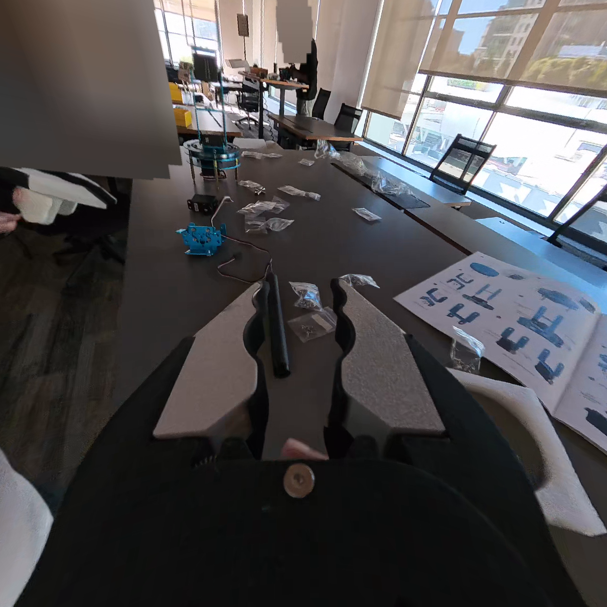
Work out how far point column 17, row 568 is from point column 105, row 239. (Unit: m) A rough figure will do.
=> About 2.00 m apart.
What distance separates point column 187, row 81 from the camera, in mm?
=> It's about 3866 mm away.
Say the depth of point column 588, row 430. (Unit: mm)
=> About 252 mm.
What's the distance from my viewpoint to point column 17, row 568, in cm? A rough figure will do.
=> Point column 17, row 568 sits about 21 cm away.
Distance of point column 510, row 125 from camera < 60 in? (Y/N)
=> N.
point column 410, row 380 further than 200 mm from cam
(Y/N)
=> N.
